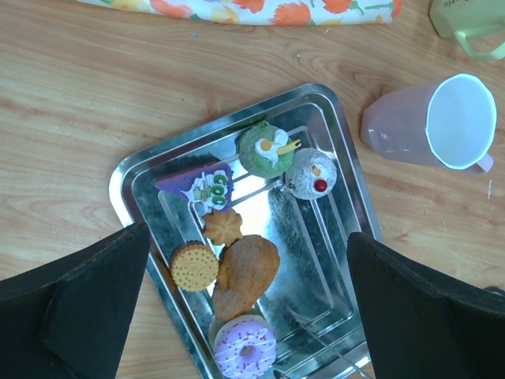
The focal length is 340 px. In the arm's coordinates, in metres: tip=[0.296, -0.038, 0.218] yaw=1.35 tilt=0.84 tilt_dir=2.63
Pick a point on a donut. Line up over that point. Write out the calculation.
Donut: at (245, 347)
Spot straight below the gripper: (192, 199)
Offset right in the picture ≈ 0.061 m
Offset up in the picture ≈ -0.161 m
Picture right, in the arm's axes = (cos(yaw), sin(yaw)) = (cos(1.35), sin(1.35)) = (0.219, 0.976)
Picture up, in the arm's axes = (-sin(yaw), cos(yaw)) = (-0.976, 0.219)
Move = offset right × picture right + offset up × picture up = 0.061 × (0.219, 0.976) + (-0.161) × (-0.976, 0.219) = (0.170, 0.024) m
Goal = tip + move = (0.296, -0.038) + (0.170, 0.024) = (0.466, -0.014) m
Distance to move = √(0.170² + 0.024²) = 0.172 m
Lined up to begin with (within 0.02 m)? 0.172 ≥ 0.02, so no
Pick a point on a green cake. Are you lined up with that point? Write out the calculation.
Green cake: at (264, 148)
Spot straight below the gripper: (192, 199)
Offset right in the picture ≈ 0.068 m
Offset up in the picture ≈ 0.048 m
Picture right, in the arm's axes = (cos(yaw), sin(yaw)) = (cos(1.35), sin(1.35)) = (0.219, 0.976)
Picture up, in the arm's axes = (-sin(yaw), cos(yaw)) = (-0.976, 0.219)
Move = offset right × picture right + offset up × picture up = 0.068 × (0.219, 0.976) + 0.048 × (-0.976, 0.219) = (-0.032, 0.077) m
Goal = tip + move = (0.296, -0.038) + (-0.032, 0.077) = (0.264, 0.039) m
Distance to move = √((-0.032)² + 0.077²) = 0.083 m
Lined up (within 0.02 m)? 0.083 ≥ 0.02, so no
